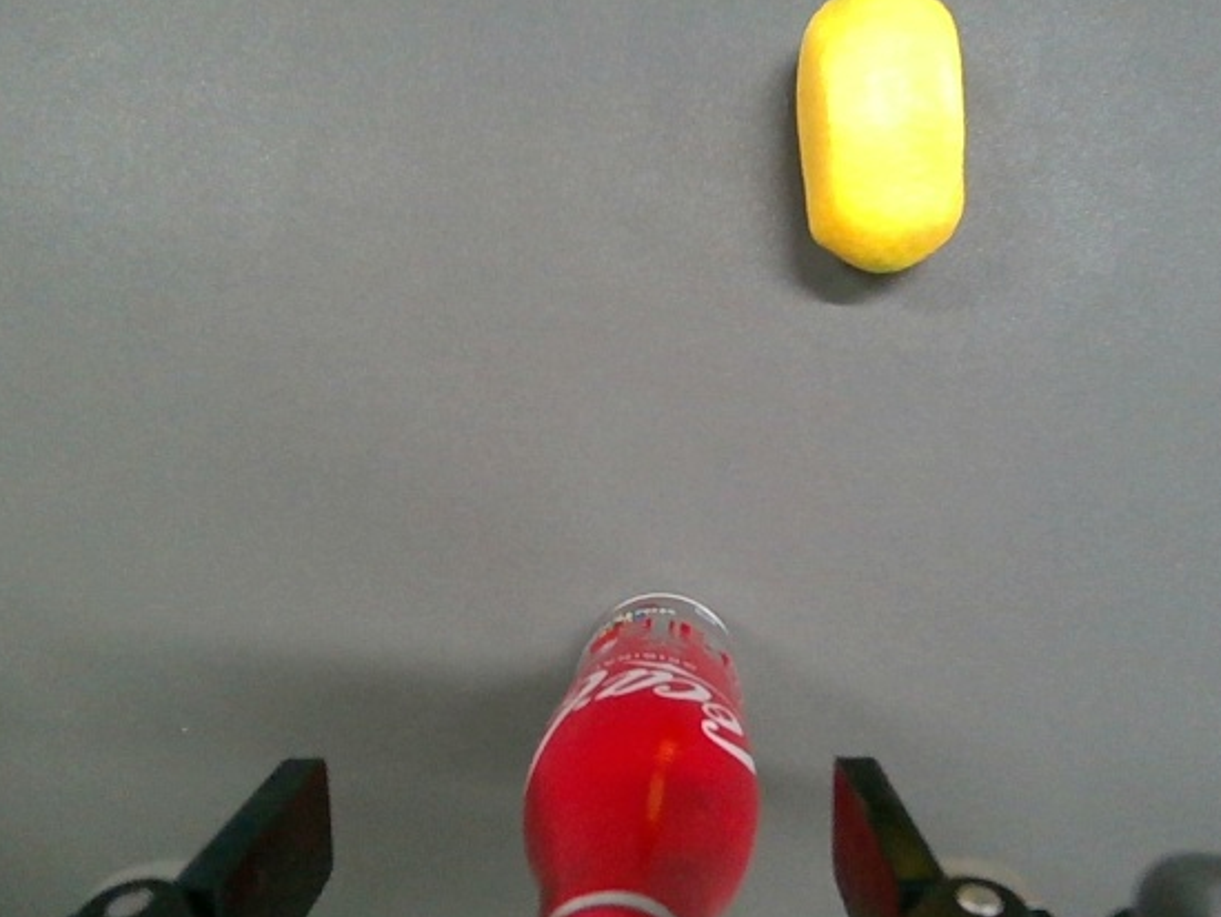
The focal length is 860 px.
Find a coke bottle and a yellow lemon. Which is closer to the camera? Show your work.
Coke bottle: at (647, 813), depth ≈ 15.2 cm
Yellow lemon: at (882, 123), depth ≈ 23.6 cm
Compare the depths: 15.2 < 23.6
Closer to the camera: coke bottle
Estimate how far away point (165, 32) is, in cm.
28.8
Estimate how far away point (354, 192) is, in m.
0.29
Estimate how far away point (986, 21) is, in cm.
27.3
